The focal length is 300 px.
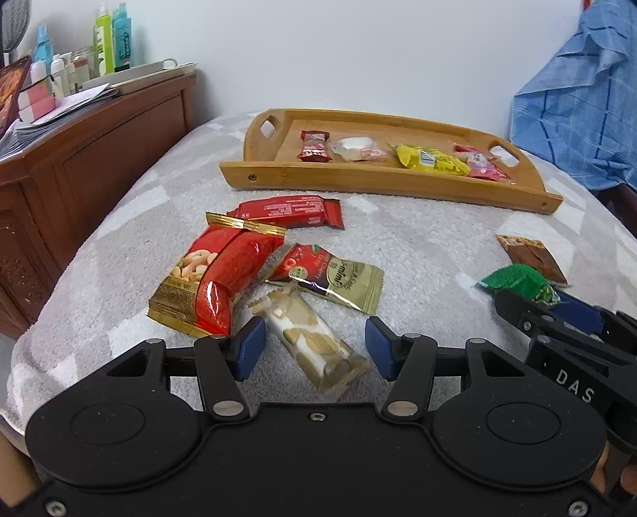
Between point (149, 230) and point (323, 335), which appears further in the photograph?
point (149, 230)

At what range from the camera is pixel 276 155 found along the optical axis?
33.2cm

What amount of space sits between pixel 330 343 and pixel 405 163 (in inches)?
8.47

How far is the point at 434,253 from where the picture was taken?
0.727 feet

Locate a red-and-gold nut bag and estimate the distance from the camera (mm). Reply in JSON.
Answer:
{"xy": [211, 278], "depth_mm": 157}

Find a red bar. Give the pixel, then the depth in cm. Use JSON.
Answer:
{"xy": [290, 211], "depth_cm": 23.1}

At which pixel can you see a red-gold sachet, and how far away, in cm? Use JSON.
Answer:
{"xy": [330, 278], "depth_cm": 18.6}

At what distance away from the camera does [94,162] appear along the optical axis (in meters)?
0.290

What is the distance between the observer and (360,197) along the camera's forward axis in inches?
10.83

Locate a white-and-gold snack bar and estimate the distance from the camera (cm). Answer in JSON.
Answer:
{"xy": [306, 338], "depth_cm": 15.3}

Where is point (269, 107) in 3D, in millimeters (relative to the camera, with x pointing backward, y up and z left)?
(-659, 350, 117)

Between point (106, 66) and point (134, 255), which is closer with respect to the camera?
point (134, 255)

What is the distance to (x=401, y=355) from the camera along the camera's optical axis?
9.8 centimetres

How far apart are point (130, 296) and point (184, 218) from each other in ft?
0.318

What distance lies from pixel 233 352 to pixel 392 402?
5.9 centimetres

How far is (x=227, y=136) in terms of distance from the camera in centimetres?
44.7

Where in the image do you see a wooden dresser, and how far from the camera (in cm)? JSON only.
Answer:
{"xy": [80, 166], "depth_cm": 26.3}

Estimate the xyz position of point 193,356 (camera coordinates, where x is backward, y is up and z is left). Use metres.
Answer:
(-0.091, -0.036, 0.042)

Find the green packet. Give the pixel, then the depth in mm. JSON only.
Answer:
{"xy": [518, 281], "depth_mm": 169}

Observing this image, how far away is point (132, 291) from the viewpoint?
0.192m

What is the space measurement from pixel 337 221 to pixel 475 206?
6.14 inches

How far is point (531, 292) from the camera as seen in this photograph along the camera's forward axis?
161mm

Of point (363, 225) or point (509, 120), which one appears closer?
point (363, 225)
